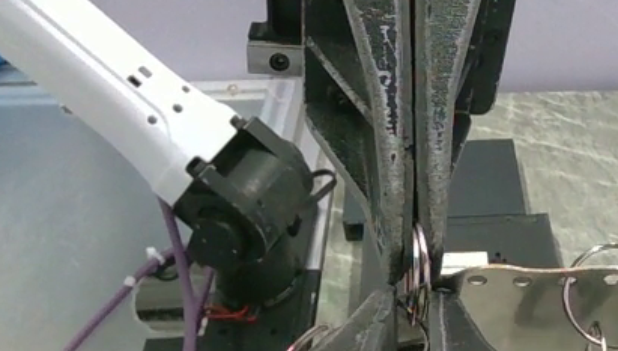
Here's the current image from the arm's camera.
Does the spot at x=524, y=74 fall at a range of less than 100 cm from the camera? yes
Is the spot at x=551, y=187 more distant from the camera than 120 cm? no
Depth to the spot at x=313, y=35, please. From the viewpoint of this photo, the spot at x=313, y=35 is 18 cm away.
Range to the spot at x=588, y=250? The distance between the lens and the spot at x=588, y=250 is 51 cm.
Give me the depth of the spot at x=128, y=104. The spot at x=128, y=104 sits 44 cm from the camera.
